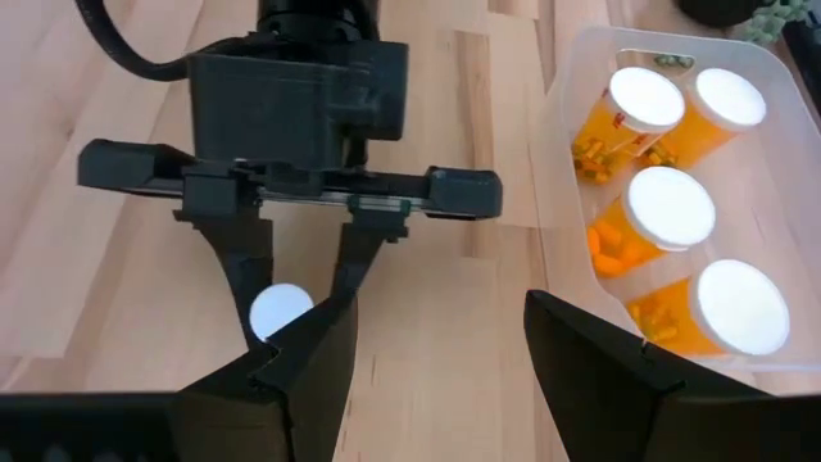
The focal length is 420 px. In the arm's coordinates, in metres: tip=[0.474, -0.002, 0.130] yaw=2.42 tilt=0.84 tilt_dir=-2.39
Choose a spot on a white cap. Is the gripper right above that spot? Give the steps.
White cap: at (739, 309)
Going straight down, the gripper lands at: (397, 377)
Gap right in the picture ≈ 0.151 m
Gap up in the picture ≈ 0.024 m
Picture right, in the arm's axes = (cos(yaw), sin(yaw)) = (cos(2.42), sin(2.42)) = (-0.751, 0.661)
Picture up, in the arm's axes = (-sin(yaw), cos(yaw)) = (-0.661, -0.751)
Move = gap right × picture right + gap up × picture up = 0.151 × (-0.751, 0.661) + 0.024 × (-0.661, -0.751) = (-0.129, 0.082) m
Goal = tip + move = (0.474, -0.002) + (-0.129, 0.082) = (0.345, 0.080) m
Length of the move = √((-0.129)² + 0.082²) = 0.153 m
Lined up (within 0.02 m)? 0.153 ≥ 0.02, so no
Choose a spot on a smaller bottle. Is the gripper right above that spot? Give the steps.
Smaller bottle: at (636, 111)
Going straight down, the gripper lands at: (397, 377)
Gap right in the picture ≈ 0.126 m
Gap up in the picture ≈ 0.136 m
Picture right, in the arm's axes = (cos(yaw), sin(yaw)) = (cos(2.42), sin(2.42)) = (-0.751, 0.661)
Picture up, in the arm's axes = (-sin(yaw), cos(yaw)) = (-0.661, -0.751)
Move = gap right × picture right + gap up × picture up = 0.126 × (-0.751, 0.661) + 0.136 × (-0.661, -0.751) = (-0.185, -0.019) m
Goal = tip + move = (0.474, -0.002) + (-0.185, -0.019) = (0.289, -0.021) m
Length of the move = √((-0.185)² + (-0.019)²) = 0.186 m
Lined up (within 0.02 m)? 0.186 ≥ 0.02, so no
